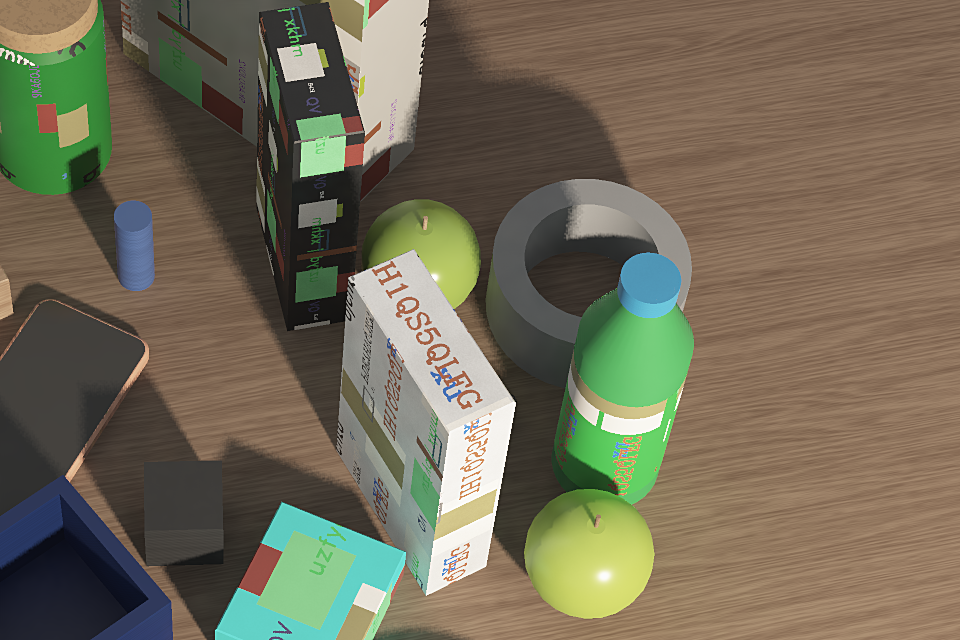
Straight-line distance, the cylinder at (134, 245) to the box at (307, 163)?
Roughly 0.5 ft
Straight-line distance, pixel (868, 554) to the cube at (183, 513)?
Roughly 1.2 ft
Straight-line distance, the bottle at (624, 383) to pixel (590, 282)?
Roughly 0.6 ft
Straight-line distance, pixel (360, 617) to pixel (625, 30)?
Roughly 1.5 ft
